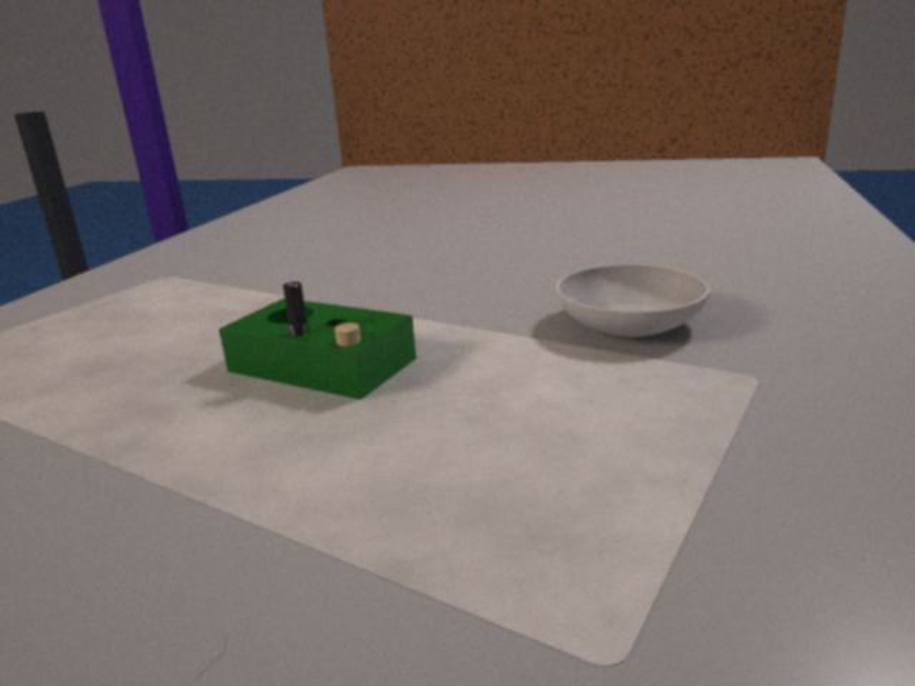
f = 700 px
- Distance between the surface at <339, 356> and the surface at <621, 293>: 9.4 inches
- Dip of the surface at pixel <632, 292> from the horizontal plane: 39°
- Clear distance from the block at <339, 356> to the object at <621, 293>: 4.2 inches
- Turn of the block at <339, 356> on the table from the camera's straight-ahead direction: 60°
